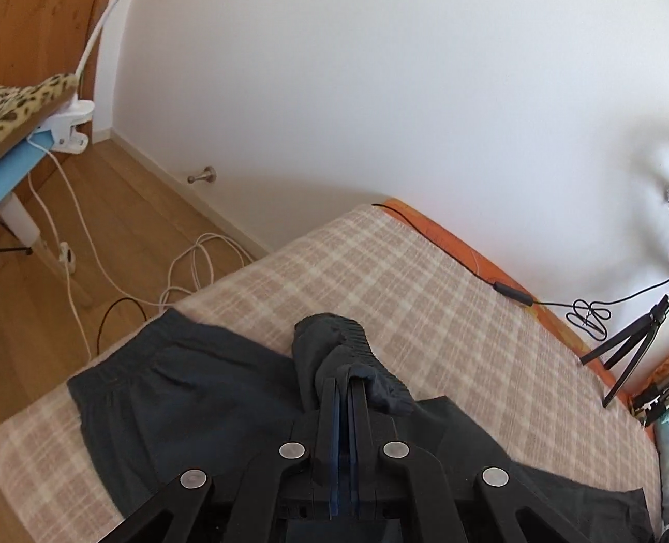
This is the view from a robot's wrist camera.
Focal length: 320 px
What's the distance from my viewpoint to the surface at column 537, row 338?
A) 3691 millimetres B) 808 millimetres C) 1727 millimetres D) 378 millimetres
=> D
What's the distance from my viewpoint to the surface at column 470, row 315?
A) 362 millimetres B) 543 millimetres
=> A
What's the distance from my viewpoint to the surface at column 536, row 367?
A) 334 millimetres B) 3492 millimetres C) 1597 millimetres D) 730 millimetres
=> A
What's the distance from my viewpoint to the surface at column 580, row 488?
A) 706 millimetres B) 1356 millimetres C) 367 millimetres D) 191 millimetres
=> D
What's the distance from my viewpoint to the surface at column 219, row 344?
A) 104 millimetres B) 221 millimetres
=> B
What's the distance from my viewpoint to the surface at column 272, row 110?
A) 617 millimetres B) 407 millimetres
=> A
